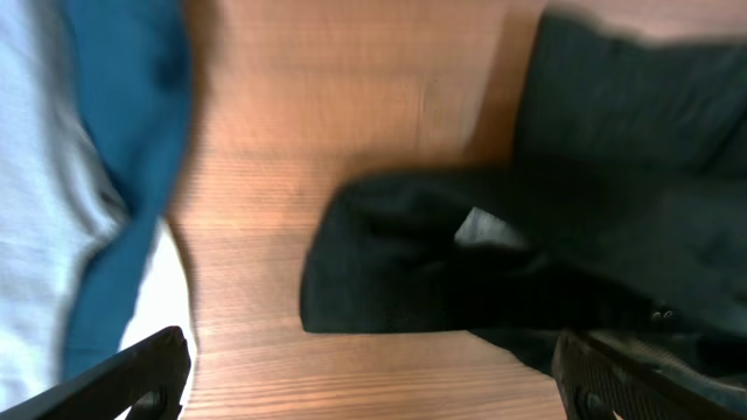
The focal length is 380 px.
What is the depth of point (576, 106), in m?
0.265
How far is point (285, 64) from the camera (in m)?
0.224
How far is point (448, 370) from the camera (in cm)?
31.6
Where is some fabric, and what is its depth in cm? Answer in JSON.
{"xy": [161, 307], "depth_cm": 23.6}
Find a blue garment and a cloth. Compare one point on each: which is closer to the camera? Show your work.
Blue garment: pixel (128, 33), depth ≈ 16.9 cm
Cloth: pixel (657, 109), depth ≈ 28.2 cm
Compare the depths: 16.9 < 28.2
Closer: blue garment
